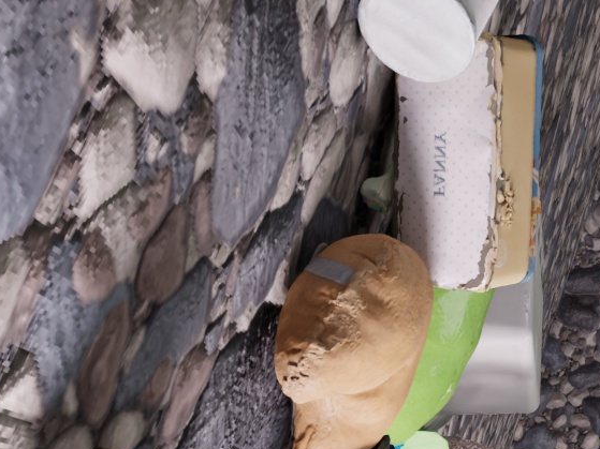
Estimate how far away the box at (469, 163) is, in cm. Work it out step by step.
Edge pixels: (485, 35), (485, 290)
True span ~ 17.1 cm
Apparent span = 290 - 35 = 255 px
Focal length ~ 980 px
Depth = focal length * true span / apparent span = 980 * 17.1 / 255 = 65.7 cm
